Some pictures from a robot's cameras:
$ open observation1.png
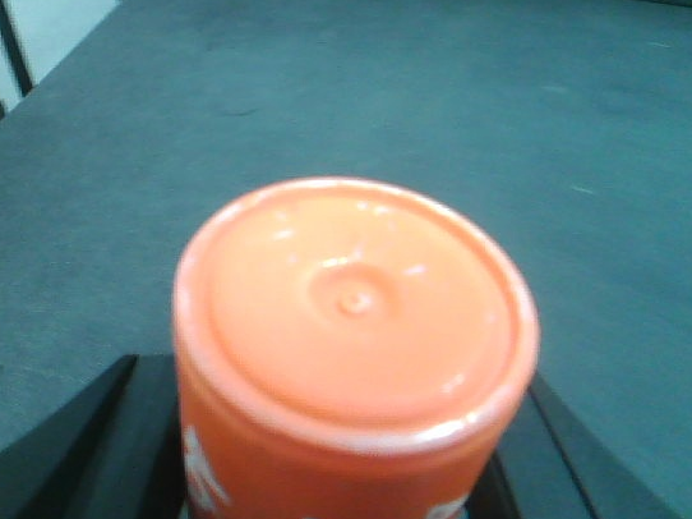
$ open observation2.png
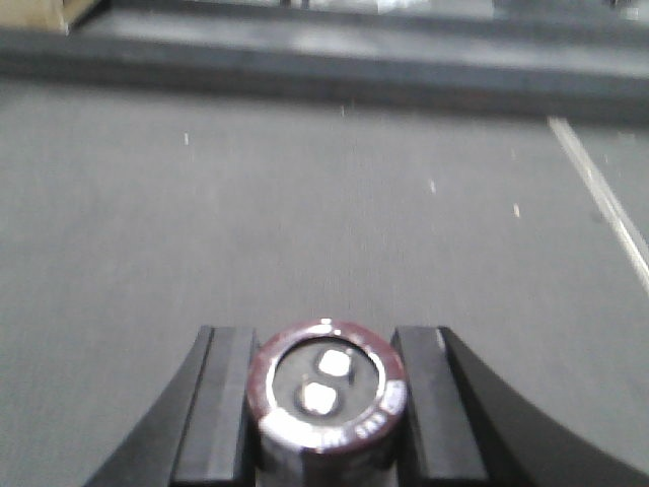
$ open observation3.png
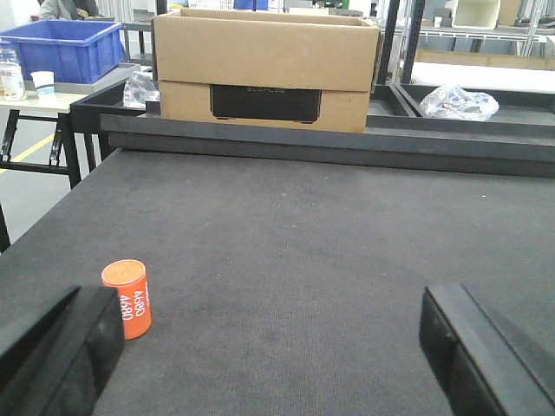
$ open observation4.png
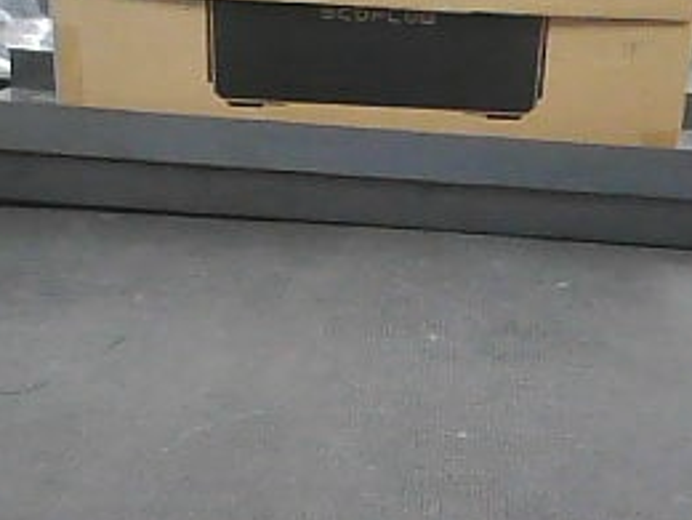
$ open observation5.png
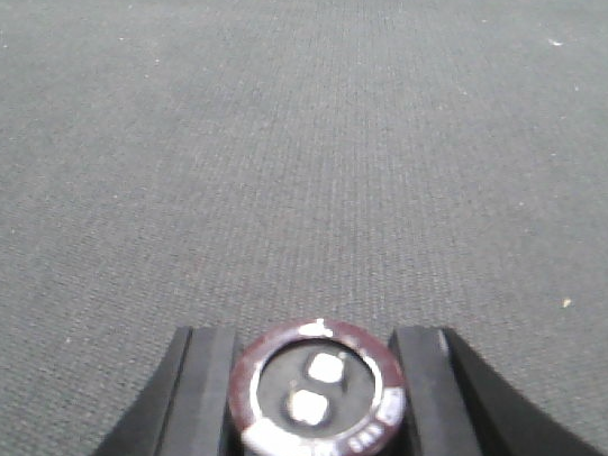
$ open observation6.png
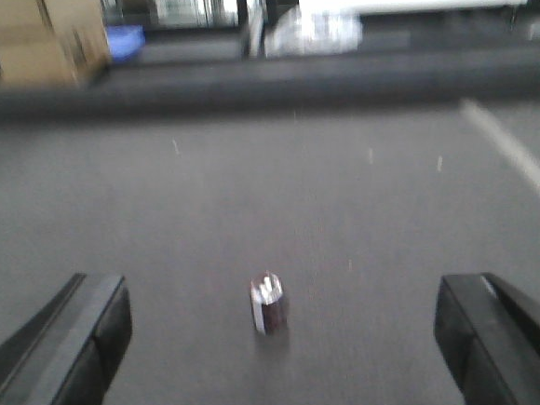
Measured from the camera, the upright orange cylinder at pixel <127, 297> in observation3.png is 456 mm away.
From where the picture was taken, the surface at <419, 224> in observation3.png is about 726 mm away.
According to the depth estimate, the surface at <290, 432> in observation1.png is 73 mm from the camera.
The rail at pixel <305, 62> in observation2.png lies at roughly 697 mm from the camera.
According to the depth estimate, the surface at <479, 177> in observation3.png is 894 mm from the camera.
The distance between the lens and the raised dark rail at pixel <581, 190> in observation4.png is 924 mm.
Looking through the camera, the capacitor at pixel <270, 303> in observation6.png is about 394 mm away.
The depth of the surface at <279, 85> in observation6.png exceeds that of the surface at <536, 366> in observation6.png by 746 mm.
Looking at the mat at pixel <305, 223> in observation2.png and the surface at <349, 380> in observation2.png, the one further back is the mat at pixel <305, 223> in observation2.png.
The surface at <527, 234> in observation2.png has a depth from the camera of 546 mm.
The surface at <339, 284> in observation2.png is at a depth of 472 mm.
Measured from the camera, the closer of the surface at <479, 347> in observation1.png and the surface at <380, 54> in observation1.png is the surface at <479, 347> in observation1.png.
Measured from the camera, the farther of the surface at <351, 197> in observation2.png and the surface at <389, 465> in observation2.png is the surface at <351, 197> in observation2.png.
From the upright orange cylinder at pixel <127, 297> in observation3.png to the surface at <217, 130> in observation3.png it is 542 mm.
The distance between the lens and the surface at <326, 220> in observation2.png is 542 mm.
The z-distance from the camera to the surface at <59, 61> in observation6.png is 875 mm.
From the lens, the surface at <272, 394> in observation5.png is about 85 mm away.
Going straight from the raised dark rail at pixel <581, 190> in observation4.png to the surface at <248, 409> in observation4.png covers 328 mm.
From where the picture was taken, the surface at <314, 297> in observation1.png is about 84 mm away.
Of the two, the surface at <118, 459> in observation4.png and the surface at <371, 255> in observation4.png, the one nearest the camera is the surface at <118, 459> in observation4.png.
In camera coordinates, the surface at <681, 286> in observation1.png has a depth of 404 mm.
